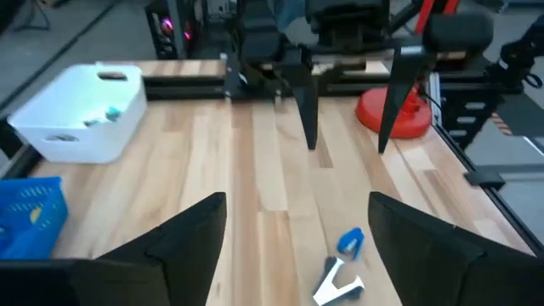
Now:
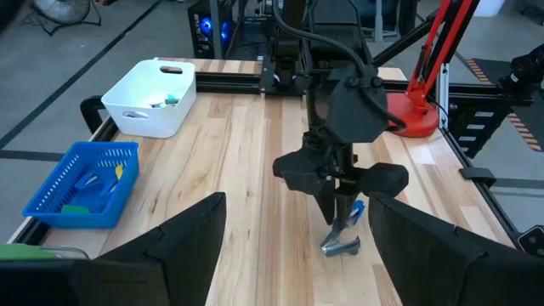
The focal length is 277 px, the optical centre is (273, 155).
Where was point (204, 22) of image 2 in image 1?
[164, 21]
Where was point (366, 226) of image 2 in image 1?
[369, 259]
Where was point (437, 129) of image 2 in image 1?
[431, 127]
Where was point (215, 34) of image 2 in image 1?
[176, 34]
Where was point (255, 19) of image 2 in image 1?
[219, 16]
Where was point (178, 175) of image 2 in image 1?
[122, 213]
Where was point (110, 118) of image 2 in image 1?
[28, 145]
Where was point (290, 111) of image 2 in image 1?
[262, 118]
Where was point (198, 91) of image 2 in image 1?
[150, 100]
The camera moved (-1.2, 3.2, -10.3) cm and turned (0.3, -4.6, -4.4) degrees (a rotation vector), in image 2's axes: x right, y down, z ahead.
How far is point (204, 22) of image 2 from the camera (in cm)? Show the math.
Same point in image 1: (164, 21)
Lens distortion: small
Without the rotation = (164, 21) rotated by (-0.3, 4.6, 4.4) degrees = (199, 19)
Disparity in x = 199 - 204 = -5 px, too small to triangulate
Depth by eye ≈ 225.0 cm
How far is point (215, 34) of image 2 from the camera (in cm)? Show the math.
Same point in image 1: (176, 34)
Lens distortion: small
Without the rotation = (176, 34) rotated by (-0.3, 4.6, 4.4) degrees = (210, 32)
Disparity in x = 210 - 215 = -5 px, too small to triangulate
Depth by eye ≈ 182.9 cm
